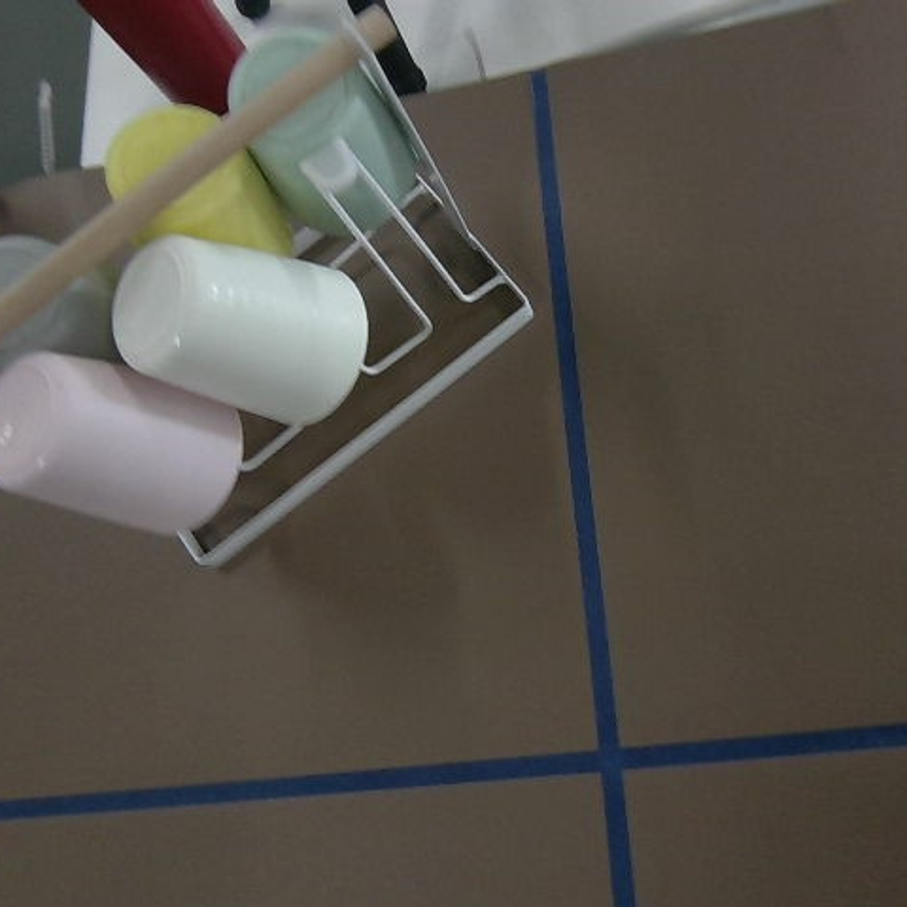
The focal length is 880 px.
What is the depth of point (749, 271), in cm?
42.1
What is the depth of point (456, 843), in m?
0.390
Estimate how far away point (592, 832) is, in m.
0.387
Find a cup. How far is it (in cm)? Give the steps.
Pixel: (95, 439)
Opposite edges: (87, 512), (129, 369)
Span in pixels = √((129 − 87)² + (512 − 369)²) = 149 px
True span ≈ 5.3 cm
Depth = focal length × true span / span in pixels = 880 × 5.3 / 149 = 31.3 cm
